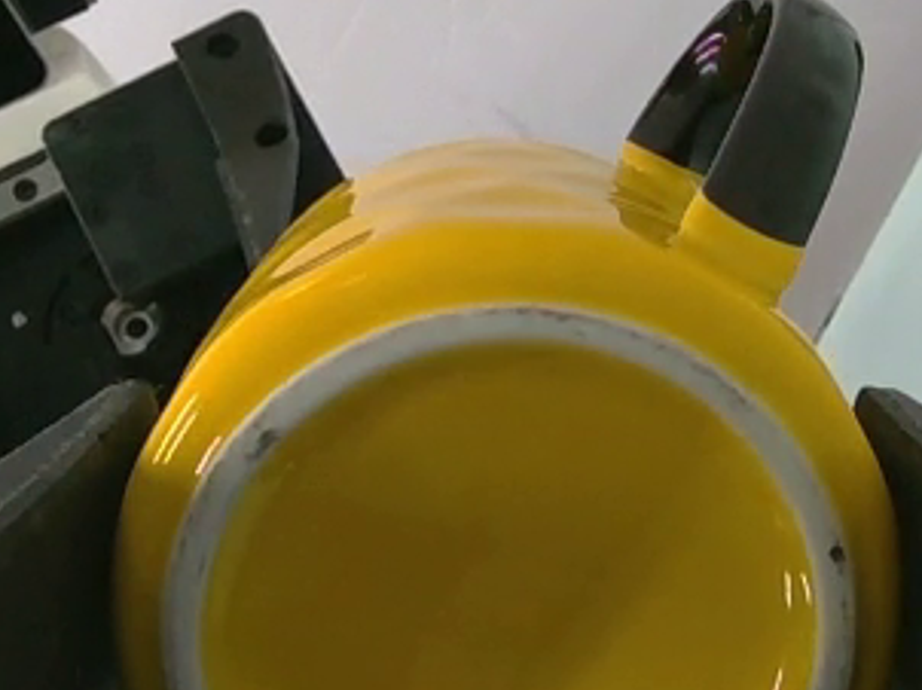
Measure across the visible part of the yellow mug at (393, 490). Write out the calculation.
True size: about 7.2 cm
Edge pixels: (127, 508), (870, 458)
Size in the image = sqrt((870 - 127)^2 + (508 - 458)^2) = 745 px
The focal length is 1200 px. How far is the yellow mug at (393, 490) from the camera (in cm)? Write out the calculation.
Depth = focal length * true size / size in the image = 1200 * 7.2 / 745 = 11.6 cm
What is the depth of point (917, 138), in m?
0.758
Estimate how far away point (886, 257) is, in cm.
69.1
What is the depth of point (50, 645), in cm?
10.4
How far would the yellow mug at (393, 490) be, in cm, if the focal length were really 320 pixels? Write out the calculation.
Depth = focal length * true size / size in the image = 320 * 7.2 / 745 = 3.1 cm
